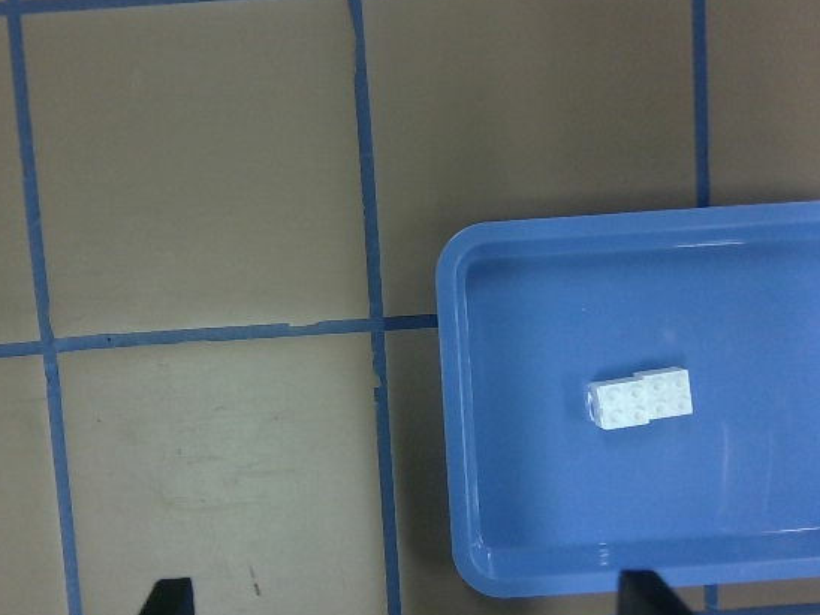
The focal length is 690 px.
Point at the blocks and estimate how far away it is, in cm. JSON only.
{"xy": [638, 400], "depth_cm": 49.2}
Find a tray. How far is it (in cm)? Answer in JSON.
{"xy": [762, 533], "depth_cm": 52.1}
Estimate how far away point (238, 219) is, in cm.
50.3
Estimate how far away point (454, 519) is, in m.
0.492
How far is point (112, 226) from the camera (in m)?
0.503
